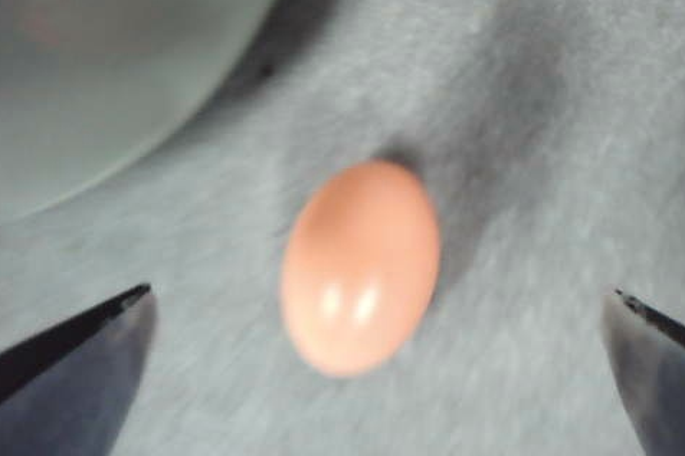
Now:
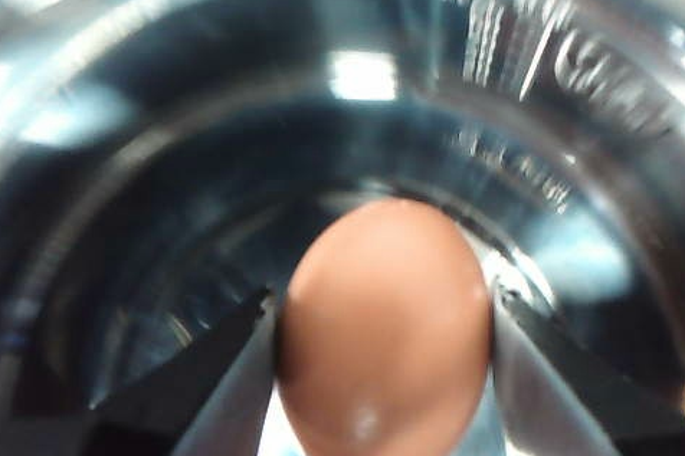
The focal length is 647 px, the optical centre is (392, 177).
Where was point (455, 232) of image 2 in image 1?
moved
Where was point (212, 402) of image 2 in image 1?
on the gripper
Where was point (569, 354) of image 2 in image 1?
on the gripper
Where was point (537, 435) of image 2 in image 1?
on the gripper
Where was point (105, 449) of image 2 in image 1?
on the gripper
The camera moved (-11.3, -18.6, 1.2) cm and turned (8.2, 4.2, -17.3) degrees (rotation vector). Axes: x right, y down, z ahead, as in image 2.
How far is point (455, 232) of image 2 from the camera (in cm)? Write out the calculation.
Same point in image 1: it moved, so can't triangulate
Estimated depth ~ 13.0 cm
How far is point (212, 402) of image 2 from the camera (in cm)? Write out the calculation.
Same point in image 1: it moves with the camera, so can't triangulate
Estimated depth ~ 8.9 cm
